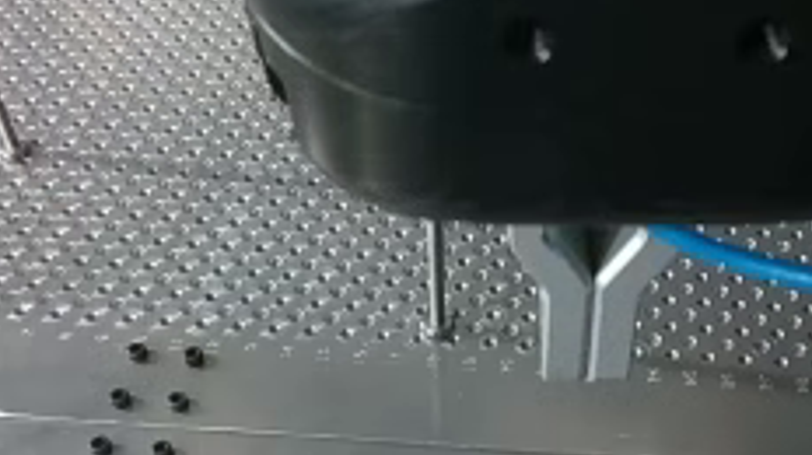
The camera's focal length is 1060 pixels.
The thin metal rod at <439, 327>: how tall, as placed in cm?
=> 6.5 cm
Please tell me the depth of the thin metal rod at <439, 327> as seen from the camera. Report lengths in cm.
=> 58.7 cm
